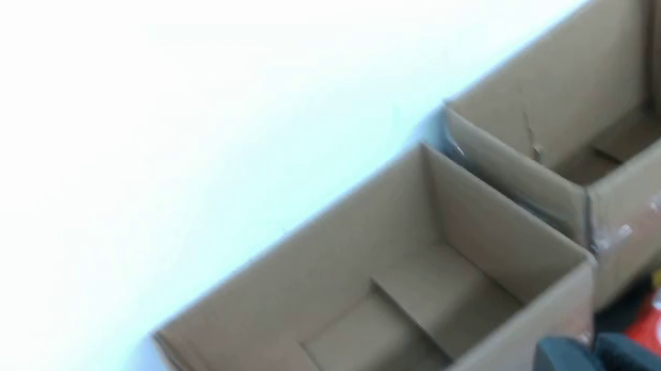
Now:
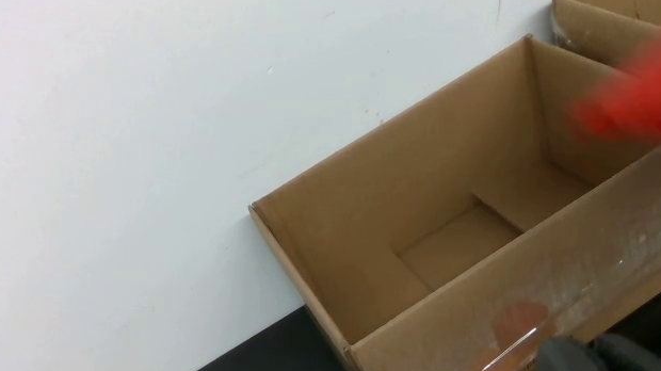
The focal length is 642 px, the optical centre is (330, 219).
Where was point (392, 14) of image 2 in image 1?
[292, 136]
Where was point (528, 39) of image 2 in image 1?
[423, 147]
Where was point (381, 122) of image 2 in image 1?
[283, 229]
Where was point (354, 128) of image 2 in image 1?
[257, 239]
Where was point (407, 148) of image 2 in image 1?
[310, 255]
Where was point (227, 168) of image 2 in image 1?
[126, 295]
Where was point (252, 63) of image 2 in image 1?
[148, 199]
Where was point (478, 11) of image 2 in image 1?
[375, 122]
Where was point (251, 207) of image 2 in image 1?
[153, 335]
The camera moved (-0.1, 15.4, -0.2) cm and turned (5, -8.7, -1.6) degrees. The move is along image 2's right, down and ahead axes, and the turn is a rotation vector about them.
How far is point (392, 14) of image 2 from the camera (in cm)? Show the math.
In image 1: (292, 136)
Lens distortion: small
Without the rotation = (292, 136) rotated by (-5, 8.7, 1.6) degrees = (391, 193)
Shift in y = 193 - 14 = 179 px
Pixels from centre = 193 - 219 = -26 px
Depth = (focal length · move down - pixels from centre · move ahead) / shift = (642 · 15.4 - (-26) · (-0.2)) / 179 = (9886.8 - 5.2) / 179 = 9881.6 / 179 = 55.2 cm
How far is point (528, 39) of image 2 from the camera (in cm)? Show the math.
In image 1: (423, 147)
Lens distortion: small
Without the rotation = (423, 147) rotated by (-5, 8.7, 1.6) degrees = (526, 206)
Shift in y = 206 - 39 = 167 px
Pixels from centre = 206 - 219 = -13 px
Depth = (focal length · move down - pixels from centre · move ahead) / shift = (642 · 15.4 - (-13) · (-0.2)) / 167 = (9886.8 - 2.6) / 167 = 9884.2 / 167 = 59.2 cm
